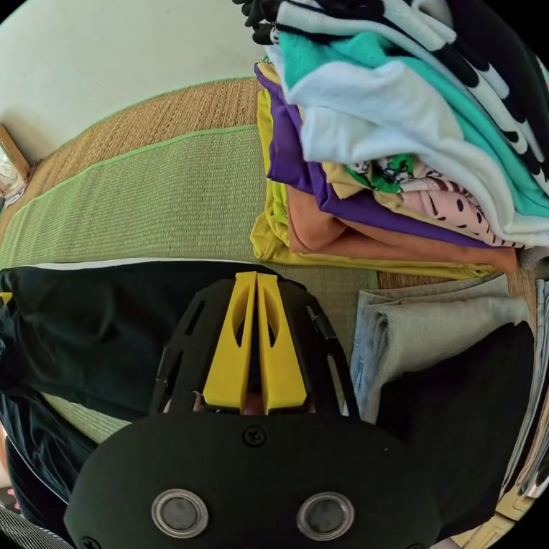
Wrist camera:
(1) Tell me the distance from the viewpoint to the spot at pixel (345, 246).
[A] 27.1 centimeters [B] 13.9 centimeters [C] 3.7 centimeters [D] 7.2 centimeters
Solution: B
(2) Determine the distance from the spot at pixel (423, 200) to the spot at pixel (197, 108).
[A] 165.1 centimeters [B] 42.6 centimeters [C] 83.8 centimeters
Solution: B
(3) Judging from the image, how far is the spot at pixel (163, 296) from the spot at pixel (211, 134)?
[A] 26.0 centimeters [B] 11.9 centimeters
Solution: A
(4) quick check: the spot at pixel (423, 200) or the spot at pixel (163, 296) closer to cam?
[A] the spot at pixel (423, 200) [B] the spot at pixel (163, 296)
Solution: A
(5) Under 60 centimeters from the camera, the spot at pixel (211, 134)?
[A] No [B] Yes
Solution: B
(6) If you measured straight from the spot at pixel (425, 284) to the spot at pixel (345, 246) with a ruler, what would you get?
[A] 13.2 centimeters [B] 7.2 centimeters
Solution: A
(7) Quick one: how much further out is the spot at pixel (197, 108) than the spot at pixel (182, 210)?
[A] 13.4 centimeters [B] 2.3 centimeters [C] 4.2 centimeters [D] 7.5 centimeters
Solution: D
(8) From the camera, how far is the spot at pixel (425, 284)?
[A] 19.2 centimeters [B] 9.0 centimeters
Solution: A
